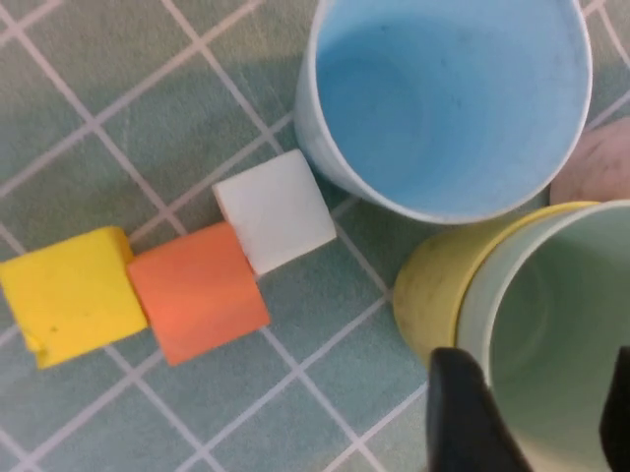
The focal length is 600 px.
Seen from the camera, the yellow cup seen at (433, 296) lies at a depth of 0.185 m.
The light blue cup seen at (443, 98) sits 0.219 m from the camera.
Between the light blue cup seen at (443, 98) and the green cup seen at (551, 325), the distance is 0.095 m.
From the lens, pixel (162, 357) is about 0.226 m away.
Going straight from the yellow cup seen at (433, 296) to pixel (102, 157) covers 0.127 m.
